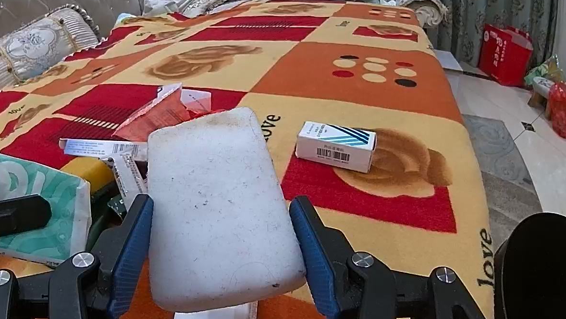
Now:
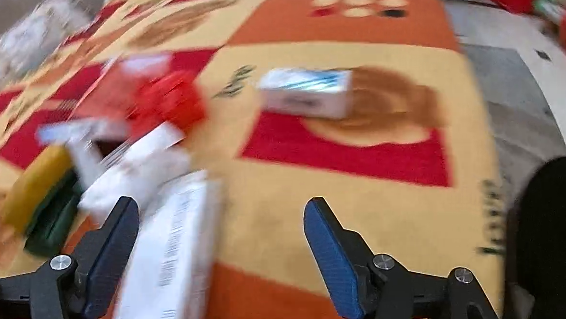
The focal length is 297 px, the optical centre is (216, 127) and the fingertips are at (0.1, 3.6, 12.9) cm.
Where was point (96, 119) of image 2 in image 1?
[139, 139]
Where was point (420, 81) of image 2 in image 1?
[429, 146]
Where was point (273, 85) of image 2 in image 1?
[309, 136]
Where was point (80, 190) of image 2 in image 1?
[123, 207]
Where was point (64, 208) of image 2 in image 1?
[97, 220]
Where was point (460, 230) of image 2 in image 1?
[460, 266]
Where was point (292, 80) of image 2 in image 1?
[325, 134]
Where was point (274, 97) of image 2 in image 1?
[308, 148]
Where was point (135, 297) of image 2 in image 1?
out of view
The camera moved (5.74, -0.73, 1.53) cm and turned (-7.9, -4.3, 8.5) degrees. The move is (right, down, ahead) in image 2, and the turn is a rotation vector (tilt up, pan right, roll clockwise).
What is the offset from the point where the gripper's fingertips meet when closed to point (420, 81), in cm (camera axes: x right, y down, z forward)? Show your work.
Same point in image 1: (429, 146)
Lens distortion: too large to triangulate
Depth by eye ~ 22.7 cm
Right of the camera ~ 19.0 cm
Down from the camera ~ -4.3 cm
Offset = (right, down, depth) - fingertips = (19.0, -4.3, 22.7) - (0.1, 3.6, 12.9) = (18.9, -7.9, 9.8) cm
Between the fingers? no
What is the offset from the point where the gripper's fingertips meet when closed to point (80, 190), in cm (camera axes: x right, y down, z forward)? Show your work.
Same point in image 1: (123, 207)
Lens distortion: too large to triangulate
Depth by eye ~ 24.5 cm
Right of the camera ~ -12.2 cm
Down from the camera ~ 5.7 cm
Offset = (right, down, depth) - fingertips = (-12.2, 5.7, 24.5) - (0.1, 3.6, 12.9) = (-12.3, 2.1, 11.6) cm
Between the fingers? no
